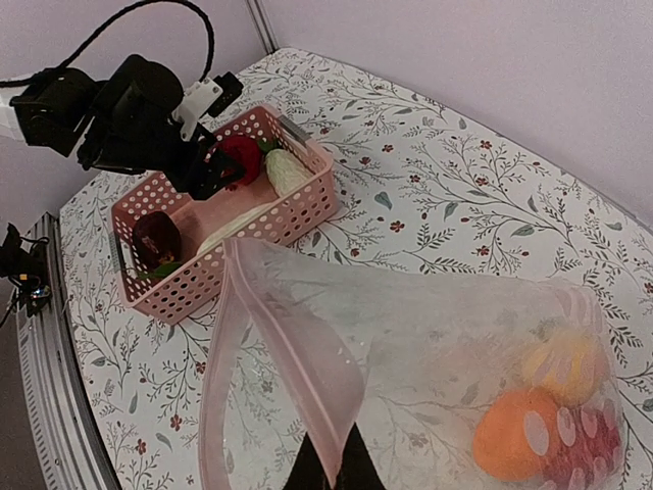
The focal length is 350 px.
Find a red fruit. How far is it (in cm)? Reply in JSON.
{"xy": [243, 148], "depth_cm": 46.7}
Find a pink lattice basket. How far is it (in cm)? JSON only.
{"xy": [170, 298], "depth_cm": 36.9}
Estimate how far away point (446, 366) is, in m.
0.31
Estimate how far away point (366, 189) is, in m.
0.46
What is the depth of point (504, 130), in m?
0.47
